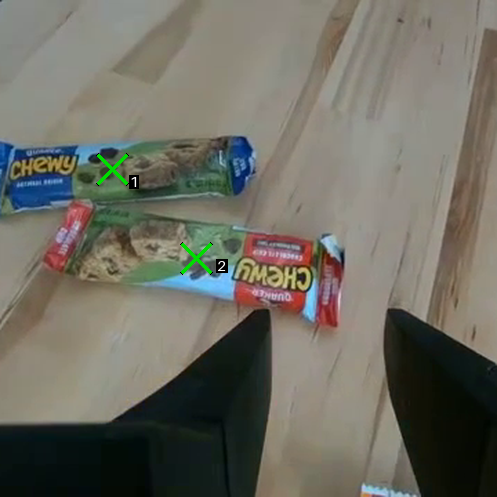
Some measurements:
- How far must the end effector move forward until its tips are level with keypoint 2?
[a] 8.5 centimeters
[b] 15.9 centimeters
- [a]
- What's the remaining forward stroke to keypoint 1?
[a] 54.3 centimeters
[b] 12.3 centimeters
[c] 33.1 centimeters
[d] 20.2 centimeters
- [b]
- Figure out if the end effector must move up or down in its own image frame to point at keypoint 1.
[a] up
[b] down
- [a]
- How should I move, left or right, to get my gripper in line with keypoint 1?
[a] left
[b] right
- [a]
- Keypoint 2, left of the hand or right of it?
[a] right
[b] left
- [b]
